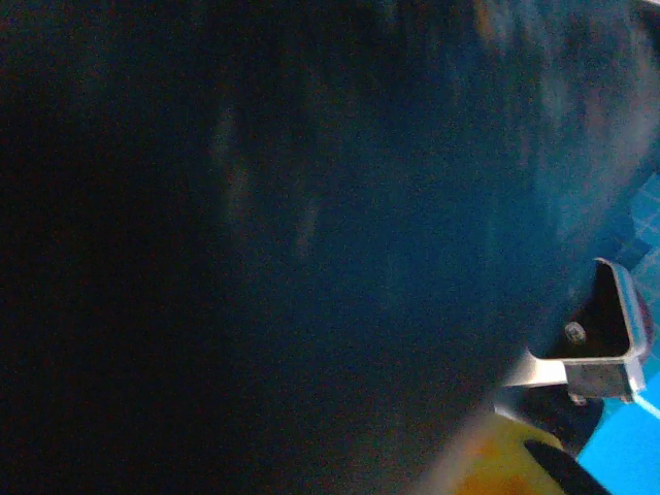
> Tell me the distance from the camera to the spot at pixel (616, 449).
I'd estimate 58.3 centimetres.
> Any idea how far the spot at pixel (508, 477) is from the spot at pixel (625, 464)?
They're about 71.5 centimetres apart.
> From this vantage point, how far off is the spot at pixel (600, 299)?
It's roughly 16.7 centimetres from the lens.
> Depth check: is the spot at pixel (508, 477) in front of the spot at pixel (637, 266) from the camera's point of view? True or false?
true
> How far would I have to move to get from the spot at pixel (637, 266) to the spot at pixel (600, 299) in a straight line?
Close to 54.8 centimetres.
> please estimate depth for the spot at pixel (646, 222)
Its depth is about 58.6 centimetres.
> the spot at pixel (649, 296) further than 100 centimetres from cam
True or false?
false
